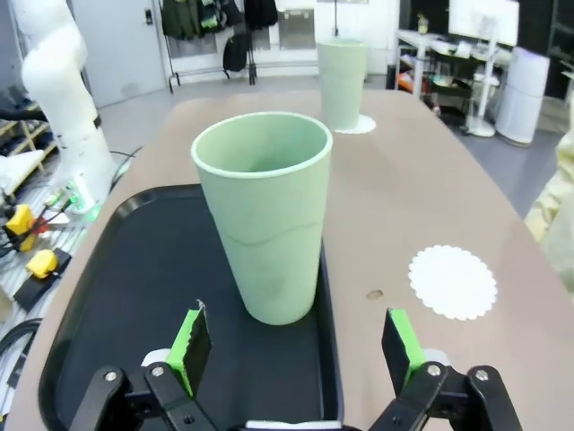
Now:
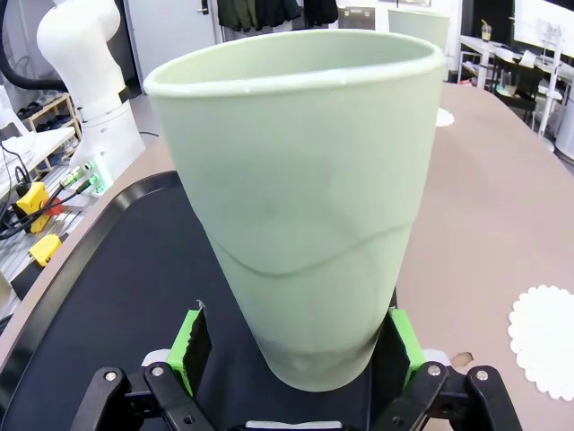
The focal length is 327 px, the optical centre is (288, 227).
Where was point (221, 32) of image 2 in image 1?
[165, 42]
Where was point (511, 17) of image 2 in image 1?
[447, 10]
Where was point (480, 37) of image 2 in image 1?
[417, 30]
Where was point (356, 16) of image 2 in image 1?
[296, 18]
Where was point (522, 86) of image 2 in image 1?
[459, 74]
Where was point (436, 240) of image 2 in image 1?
[355, 221]
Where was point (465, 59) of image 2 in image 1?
[402, 53]
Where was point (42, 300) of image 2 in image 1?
[75, 293]
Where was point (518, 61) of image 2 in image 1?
[454, 52]
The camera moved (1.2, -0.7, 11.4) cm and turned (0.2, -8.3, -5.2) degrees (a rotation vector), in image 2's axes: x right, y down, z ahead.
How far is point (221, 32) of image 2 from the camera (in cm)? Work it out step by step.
In image 1: (165, 42)
Lens distortion: too large to triangulate
Depth ≈ 323.3 cm
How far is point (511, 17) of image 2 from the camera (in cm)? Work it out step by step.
In image 1: (447, 10)
Lens distortion: too large to triangulate
Depth ≈ 255.5 cm
